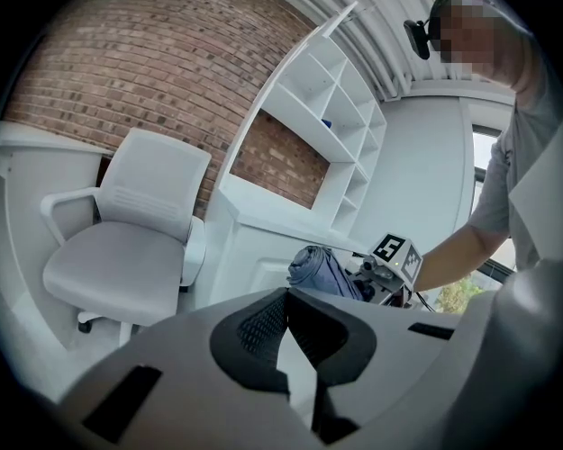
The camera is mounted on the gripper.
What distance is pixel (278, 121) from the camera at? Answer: I'd say 75.7 cm.
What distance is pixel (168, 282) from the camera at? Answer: I'd say 35.9 cm.
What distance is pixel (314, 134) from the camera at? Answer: I'd say 70.8 cm.
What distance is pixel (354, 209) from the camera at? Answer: I'd say 100.7 cm.
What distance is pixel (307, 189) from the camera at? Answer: I'd say 106.6 cm.
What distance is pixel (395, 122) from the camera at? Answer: I'd say 103.8 cm.
